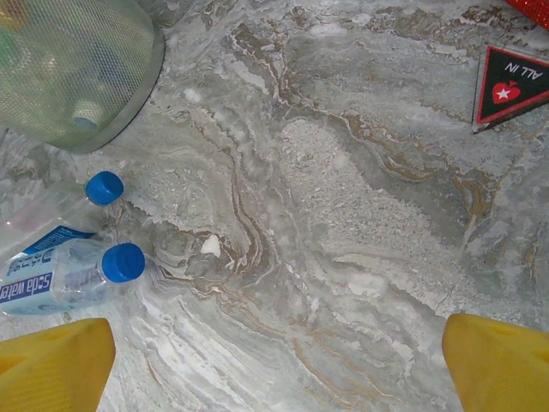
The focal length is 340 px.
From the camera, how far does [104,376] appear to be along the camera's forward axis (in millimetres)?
90

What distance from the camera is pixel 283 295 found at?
0.24 meters

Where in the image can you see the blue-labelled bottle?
[51, 278]

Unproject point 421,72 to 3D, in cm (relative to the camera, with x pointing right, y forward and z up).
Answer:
(10.7, 24.5, 9.9)

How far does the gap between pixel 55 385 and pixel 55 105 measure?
0.36 metres

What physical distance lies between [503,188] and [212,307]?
21.6 centimetres

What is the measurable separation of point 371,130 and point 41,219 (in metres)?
0.32

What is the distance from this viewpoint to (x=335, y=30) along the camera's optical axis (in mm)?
298

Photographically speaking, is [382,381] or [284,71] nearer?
[382,381]

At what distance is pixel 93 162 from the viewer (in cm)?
41.7

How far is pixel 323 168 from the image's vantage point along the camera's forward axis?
0.26 m

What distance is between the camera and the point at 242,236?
0.27 m

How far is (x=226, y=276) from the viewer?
26.7 cm

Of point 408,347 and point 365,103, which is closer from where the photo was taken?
point 408,347

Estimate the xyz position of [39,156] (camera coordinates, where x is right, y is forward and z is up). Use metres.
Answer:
(-0.349, 0.492, 0.074)

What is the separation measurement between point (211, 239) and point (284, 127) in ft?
0.38

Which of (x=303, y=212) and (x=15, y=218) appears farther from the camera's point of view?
(x=15, y=218)

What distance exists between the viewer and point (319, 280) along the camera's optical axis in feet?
0.75
